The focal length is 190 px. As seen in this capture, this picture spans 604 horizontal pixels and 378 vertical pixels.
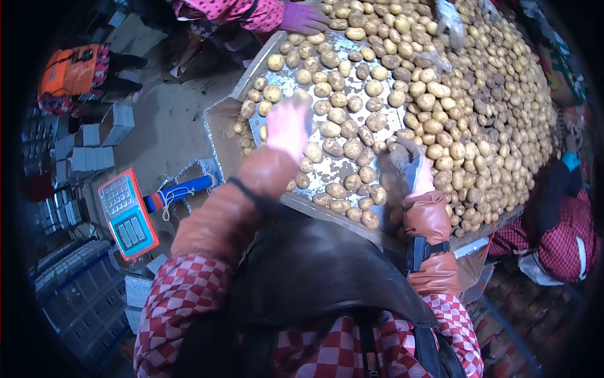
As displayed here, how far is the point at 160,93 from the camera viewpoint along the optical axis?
128.3 centimetres

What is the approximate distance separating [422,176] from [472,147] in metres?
0.25

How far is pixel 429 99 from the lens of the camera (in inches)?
15.46

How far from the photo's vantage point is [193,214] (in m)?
0.27

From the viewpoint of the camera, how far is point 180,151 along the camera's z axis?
1.39 meters

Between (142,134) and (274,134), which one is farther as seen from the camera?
(142,134)

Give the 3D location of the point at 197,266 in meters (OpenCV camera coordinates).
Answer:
(-0.150, 0.099, 0.198)

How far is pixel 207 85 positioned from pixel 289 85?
1.21m

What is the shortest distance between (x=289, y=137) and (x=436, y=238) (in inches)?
14.04

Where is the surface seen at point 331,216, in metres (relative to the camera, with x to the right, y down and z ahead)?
(0.043, 0.071, 0.506)

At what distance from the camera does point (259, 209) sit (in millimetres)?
338

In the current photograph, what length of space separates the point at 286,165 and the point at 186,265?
250 millimetres

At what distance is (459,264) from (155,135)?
8.462 ft

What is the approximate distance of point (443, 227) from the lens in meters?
0.31

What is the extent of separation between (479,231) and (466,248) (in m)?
0.08

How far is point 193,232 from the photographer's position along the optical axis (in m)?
0.24

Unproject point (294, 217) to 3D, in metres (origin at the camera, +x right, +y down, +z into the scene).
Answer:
(-0.052, 0.073, 0.500)

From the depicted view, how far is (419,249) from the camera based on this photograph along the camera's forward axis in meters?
0.31

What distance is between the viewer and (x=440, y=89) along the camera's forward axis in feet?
1.26
